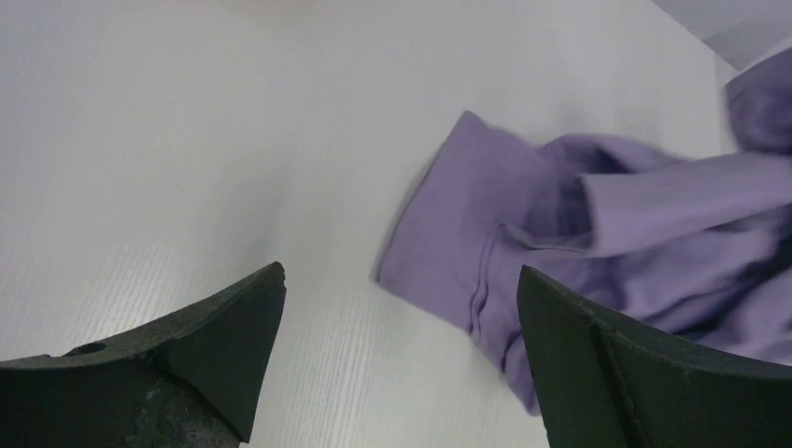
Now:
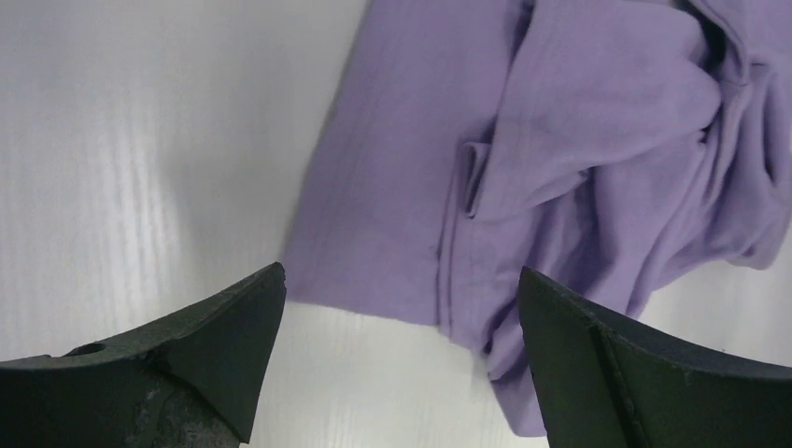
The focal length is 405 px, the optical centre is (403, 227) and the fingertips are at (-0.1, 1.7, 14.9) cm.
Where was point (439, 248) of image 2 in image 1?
[478, 278]
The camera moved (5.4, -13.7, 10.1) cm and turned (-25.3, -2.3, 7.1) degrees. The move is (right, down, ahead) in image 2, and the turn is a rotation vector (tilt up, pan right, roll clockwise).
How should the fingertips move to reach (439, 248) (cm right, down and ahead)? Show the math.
Same point in image 1: (478, 278)
Lens distortion: small
Without the rotation = (478, 278) rotated by (25.3, 2.3, -7.1) degrees = (494, 83)
Disparity in y = 83 - 248 = -165 px
Pixels from centre = 83 - 227 = -144 px
Depth = (focal length · move down - pixels from centre · move ahead) / disparity = (405 · (-13.7) - (-144) · 10.1) / (-165) = (-5548.5 - (-1454.4)) / (-165) = -4094.1 / (-165) = 24.8 cm
Right of the camera = (x - centre x) · depth / focal length = (439 - 403) · 24.8 / 405 = 2.2 cm
Down from the camera = (y - centre y) · depth / focal length = (248 - 227) · 24.8 / 405 = 1.3 cm
Offset = (right, down, depth) - fingertips = (2.2, 1.3, 24.8) - (-0.1, 1.7, 14.9) = (2.3, -0.4, 9.9) cm
Would closing now pinch that exact spot? no
